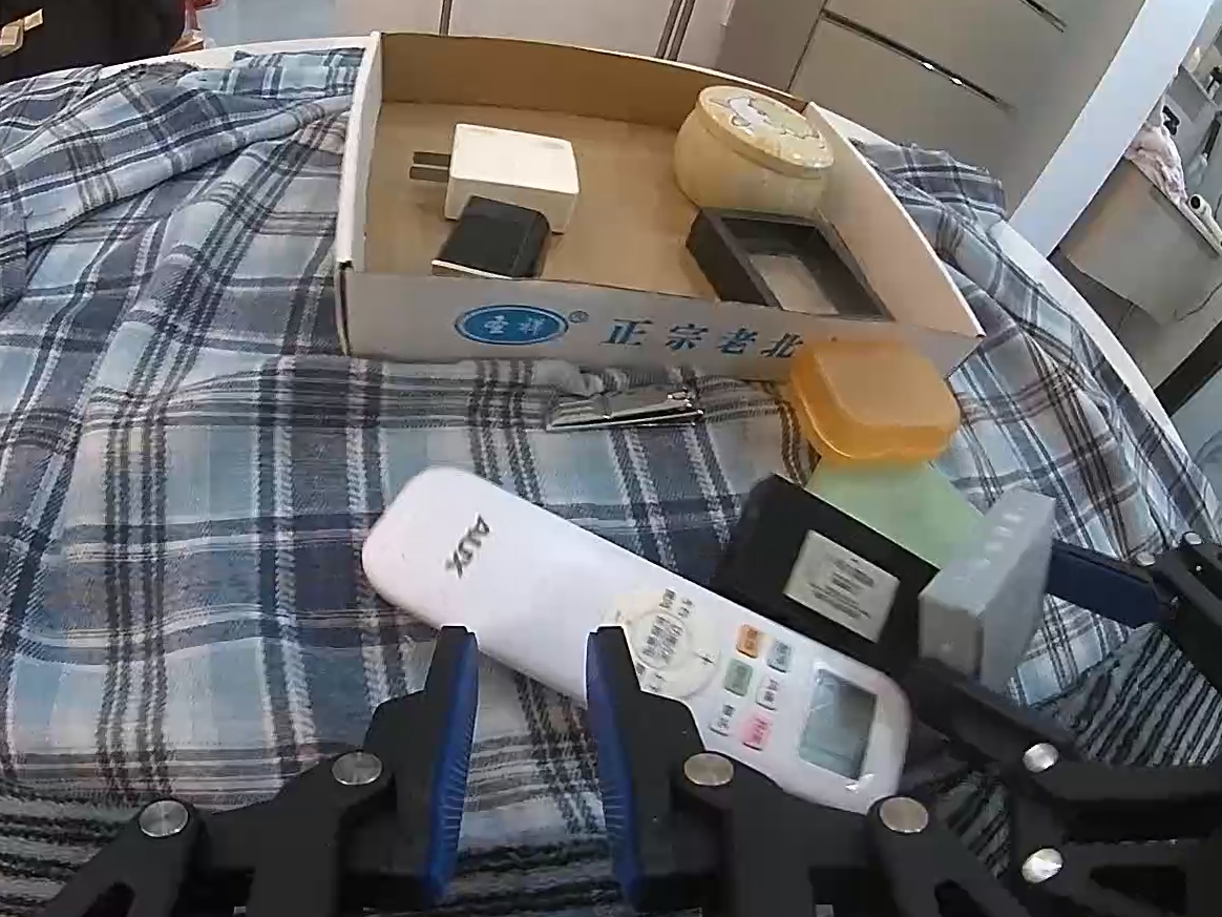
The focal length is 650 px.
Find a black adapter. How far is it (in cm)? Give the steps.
Location: (489, 237)
Edge pixels: (451, 231), (545, 254)
Apparent span = sqrt((545 - 451)^2 + (254 - 231)^2) = 97 px
Actual span ≈ 3.0 cm
Depth = focal length * actual span / apparent span = 650 * 3.0 / 97 = 20.1 cm
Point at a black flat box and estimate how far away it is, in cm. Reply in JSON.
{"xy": [824, 562], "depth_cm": 15.8}
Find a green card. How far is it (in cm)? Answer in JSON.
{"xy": [900, 505], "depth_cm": 19.1}
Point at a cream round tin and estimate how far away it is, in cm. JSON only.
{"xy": [752, 149], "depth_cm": 23.6}
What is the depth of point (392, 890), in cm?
6.2
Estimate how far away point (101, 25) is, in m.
0.784
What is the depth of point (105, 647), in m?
0.129
